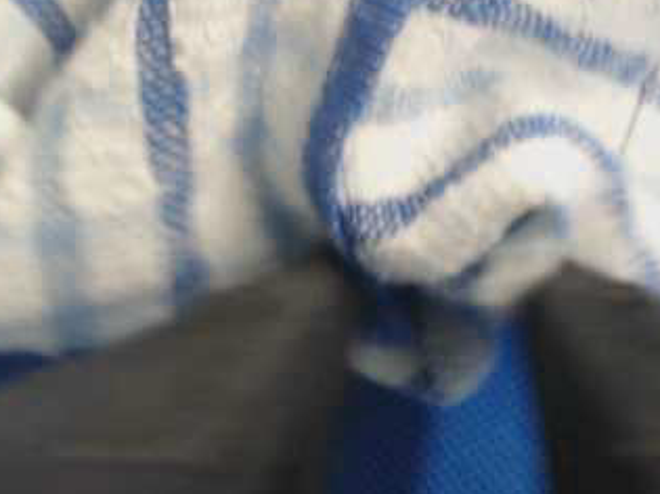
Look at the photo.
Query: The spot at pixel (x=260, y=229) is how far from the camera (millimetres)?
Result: 134 millimetres.
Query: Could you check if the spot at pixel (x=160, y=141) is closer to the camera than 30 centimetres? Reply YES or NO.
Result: YES
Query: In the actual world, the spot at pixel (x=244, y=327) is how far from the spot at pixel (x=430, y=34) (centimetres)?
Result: ~3.3 centimetres
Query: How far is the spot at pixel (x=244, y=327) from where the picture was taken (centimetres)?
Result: The spot at pixel (x=244, y=327) sits about 12.6 centimetres away.
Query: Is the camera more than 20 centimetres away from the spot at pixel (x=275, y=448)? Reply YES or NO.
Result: NO
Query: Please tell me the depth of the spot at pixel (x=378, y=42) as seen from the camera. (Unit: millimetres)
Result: It's 123 millimetres away.
